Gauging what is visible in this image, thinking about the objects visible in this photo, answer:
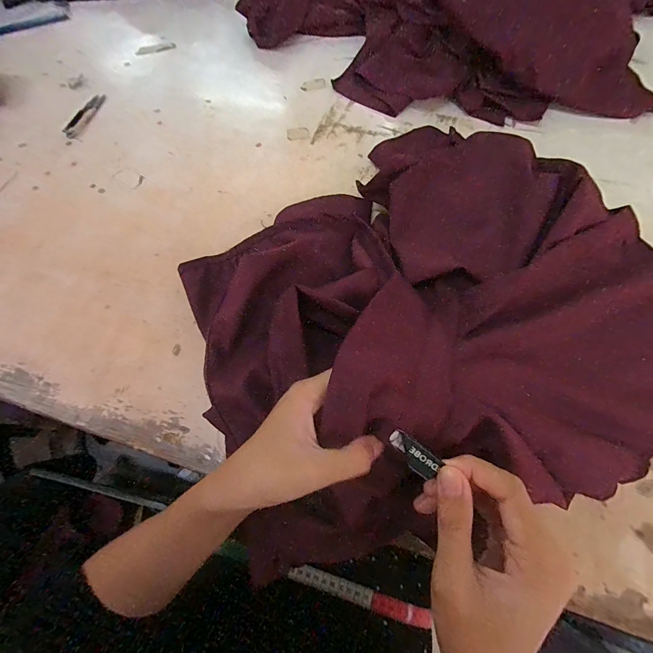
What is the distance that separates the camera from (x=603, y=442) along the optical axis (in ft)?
0.778

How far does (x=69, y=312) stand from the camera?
1.232ft

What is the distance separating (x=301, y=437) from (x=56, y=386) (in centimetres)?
29.1

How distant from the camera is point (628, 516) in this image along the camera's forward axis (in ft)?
0.872

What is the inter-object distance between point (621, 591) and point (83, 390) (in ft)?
1.598

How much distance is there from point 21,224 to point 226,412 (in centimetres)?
40.4

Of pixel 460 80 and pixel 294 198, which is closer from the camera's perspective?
pixel 294 198

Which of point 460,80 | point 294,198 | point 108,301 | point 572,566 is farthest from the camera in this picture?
point 460,80

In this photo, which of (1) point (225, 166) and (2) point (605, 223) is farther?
(1) point (225, 166)

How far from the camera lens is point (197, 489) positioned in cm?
21.6

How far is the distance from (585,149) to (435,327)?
1.315ft

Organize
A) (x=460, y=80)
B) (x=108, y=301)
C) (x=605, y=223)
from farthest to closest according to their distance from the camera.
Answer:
(x=460, y=80) > (x=108, y=301) > (x=605, y=223)

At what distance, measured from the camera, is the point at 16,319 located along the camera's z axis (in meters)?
0.373

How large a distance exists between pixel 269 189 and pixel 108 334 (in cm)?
26.2

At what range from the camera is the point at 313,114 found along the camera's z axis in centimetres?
49.7

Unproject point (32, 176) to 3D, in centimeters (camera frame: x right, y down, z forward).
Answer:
(-40.8, -20.8, 45.9)

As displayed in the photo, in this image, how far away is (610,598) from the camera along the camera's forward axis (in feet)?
0.804

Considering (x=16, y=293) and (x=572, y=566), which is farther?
(x=16, y=293)

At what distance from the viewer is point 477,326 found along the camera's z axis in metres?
0.289

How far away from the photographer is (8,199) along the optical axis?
440 mm

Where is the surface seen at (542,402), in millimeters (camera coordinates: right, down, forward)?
(159, 56, 244)

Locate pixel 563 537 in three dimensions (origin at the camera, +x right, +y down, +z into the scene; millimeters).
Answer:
(189, 168, 263)

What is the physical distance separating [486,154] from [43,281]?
0.537 meters
